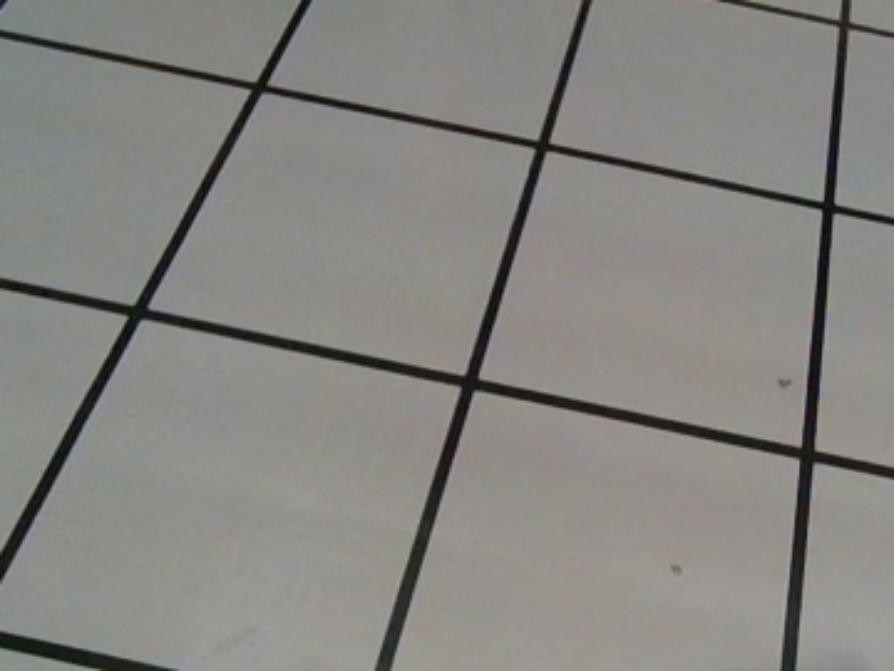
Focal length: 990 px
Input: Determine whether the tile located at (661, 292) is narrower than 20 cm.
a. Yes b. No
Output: a
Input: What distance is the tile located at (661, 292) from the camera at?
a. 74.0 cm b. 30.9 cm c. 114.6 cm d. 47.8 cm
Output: b
